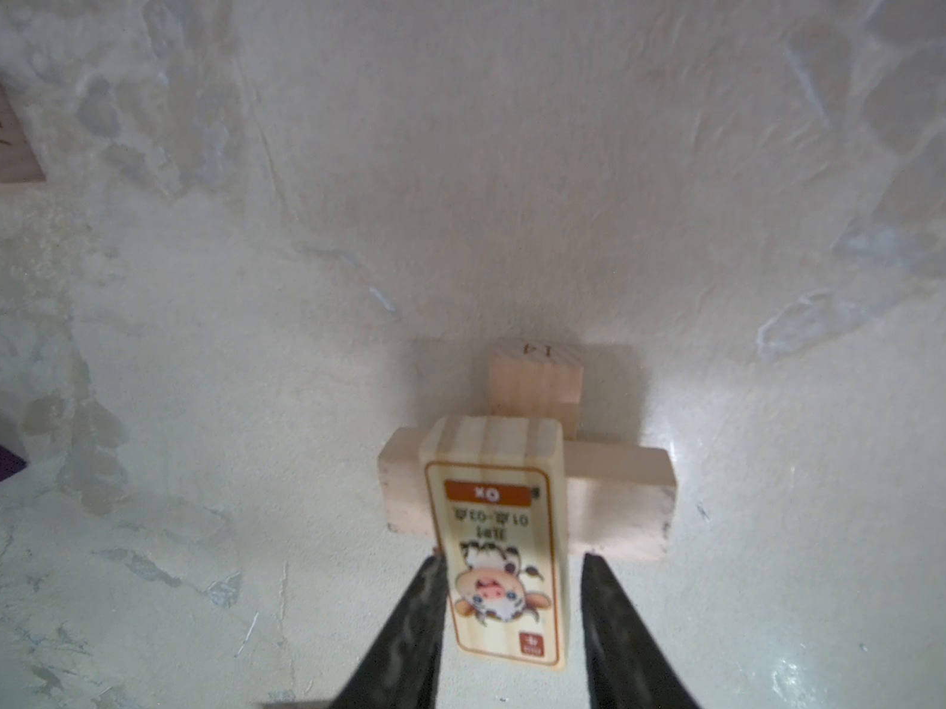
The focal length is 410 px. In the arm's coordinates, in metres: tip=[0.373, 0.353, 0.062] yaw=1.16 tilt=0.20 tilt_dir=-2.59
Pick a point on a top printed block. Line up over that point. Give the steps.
Top printed block: at (493, 498)
Going straight down, the gripper lands at: (510, 584)
Error right in the picture ≈ -0.003 m
Error up in the picture ≈ 0.025 m
Picture right, in the arm's axes = (cos(yaw), sin(yaw)) = (cos(1.16), sin(1.16)) = (0.399, 0.917)
Picture up, in the arm's axes = (-sin(yaw), cos(yaw)) = (-0.917, 0.399)
Move = error right × picture right + error up × picture up = -0.003 × (0.399, 0.917) + 0.025 × (-0.917, 0.399) = (-0.024, 0.007) m
Target = tip + move = (0.373, 0.353) + (-0.024, 0.007) = (0.349, 0.360) m
Distance to move = √((-0.024)² + 0.007²) = 0.025 m
Lined up to begin with (within 0.02 m)? 0.025 ≥ 0.02, so no
